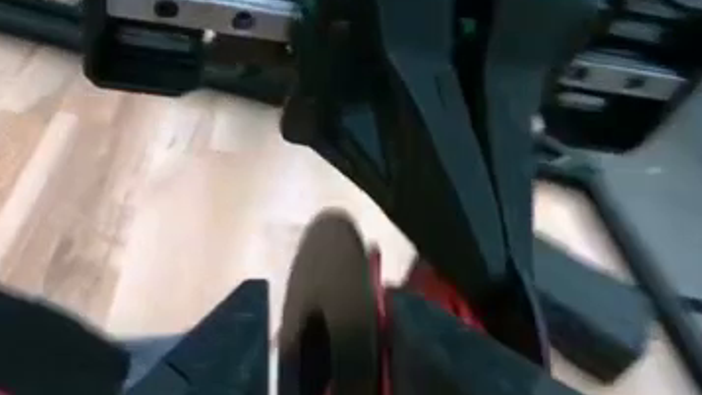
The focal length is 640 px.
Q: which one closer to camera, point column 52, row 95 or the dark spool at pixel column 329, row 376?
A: dark spool at pixel column 329, row 376
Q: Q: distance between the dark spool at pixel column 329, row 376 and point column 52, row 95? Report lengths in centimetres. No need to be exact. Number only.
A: 48
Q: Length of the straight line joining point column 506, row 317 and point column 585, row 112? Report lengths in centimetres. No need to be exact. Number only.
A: 12
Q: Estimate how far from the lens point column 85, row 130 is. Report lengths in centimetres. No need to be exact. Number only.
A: 50
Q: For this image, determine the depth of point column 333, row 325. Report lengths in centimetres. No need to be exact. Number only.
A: 12
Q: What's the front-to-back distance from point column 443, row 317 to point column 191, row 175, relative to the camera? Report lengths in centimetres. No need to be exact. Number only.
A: 41
